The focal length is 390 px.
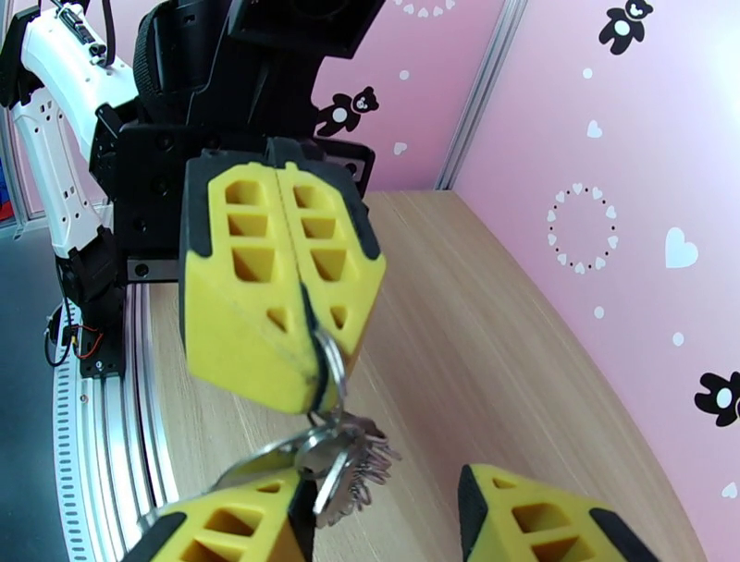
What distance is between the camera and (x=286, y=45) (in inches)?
3.76

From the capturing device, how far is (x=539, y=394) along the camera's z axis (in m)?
0.560

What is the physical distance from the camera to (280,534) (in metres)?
0.061

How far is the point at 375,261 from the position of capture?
0.318ft

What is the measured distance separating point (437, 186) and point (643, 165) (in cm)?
55.6

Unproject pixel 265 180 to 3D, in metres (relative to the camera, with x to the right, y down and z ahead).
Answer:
(-0.032, -0.030, 0.097)

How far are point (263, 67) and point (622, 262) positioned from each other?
66.7 centimetres

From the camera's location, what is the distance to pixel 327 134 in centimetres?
74.9

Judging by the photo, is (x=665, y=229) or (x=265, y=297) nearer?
(x=265, y=297)

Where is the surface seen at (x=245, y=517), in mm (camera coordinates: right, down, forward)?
(-31, 49, 71)

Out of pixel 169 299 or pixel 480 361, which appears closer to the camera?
pixel 169 299

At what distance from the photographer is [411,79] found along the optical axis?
731 mm

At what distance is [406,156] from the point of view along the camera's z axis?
0.877m

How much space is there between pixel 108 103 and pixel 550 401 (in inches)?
25.60

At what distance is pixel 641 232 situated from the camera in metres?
0.551

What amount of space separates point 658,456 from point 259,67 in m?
0.772

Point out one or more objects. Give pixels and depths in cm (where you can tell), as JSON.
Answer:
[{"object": "keys", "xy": [347, 462], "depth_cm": 8.3}, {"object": "wooden table", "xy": [481, 305], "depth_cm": 66.8}, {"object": "keyring", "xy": [331, 357]}]
